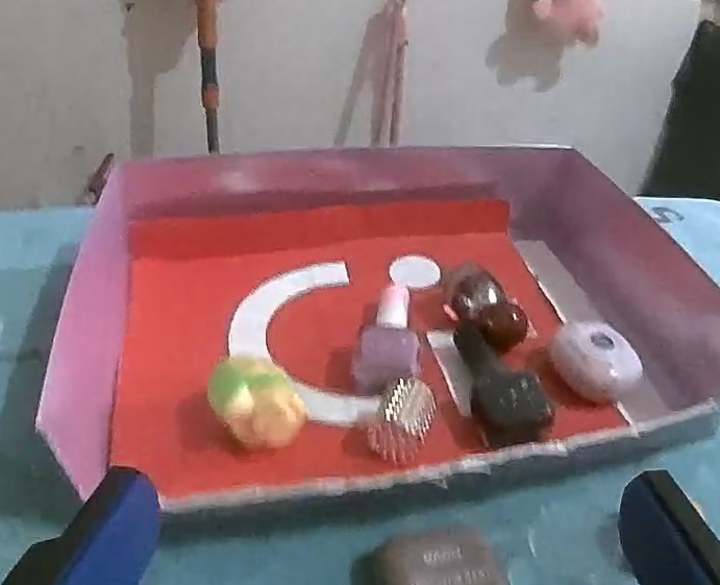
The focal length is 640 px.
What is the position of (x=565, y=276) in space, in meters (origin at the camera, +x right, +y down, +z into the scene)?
(0.139, -0.011, 0.422)

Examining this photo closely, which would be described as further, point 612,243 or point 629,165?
point 629,165

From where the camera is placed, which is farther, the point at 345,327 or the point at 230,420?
the point at 345,327

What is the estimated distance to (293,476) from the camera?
274 mm

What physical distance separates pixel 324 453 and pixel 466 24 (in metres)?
1.207

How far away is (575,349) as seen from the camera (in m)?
0.319

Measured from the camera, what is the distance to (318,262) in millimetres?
411

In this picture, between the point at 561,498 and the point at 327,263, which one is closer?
the point at 561,498

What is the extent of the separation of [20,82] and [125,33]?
0.253m

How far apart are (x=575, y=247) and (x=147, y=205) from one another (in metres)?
0.294

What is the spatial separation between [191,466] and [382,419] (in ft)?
0.290

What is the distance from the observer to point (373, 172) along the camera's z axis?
0.415 meters

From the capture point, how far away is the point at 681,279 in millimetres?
327

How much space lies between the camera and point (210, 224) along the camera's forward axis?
0.398m

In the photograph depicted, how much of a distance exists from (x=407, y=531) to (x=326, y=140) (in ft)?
3.959

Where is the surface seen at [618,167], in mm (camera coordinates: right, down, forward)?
(673, -330, 1566)

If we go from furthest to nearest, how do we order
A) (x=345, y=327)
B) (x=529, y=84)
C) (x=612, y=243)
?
(x=529, y=84) > (x=612, y=243) > (x=345, y=327)

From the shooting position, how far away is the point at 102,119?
1.250m

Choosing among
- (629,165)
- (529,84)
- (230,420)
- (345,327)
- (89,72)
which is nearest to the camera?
(230,420)

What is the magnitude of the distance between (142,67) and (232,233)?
977 millimetres

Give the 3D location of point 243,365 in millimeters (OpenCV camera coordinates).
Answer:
(-52, 32, 280)

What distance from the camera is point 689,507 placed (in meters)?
0.090

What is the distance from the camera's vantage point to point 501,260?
0.421 metres
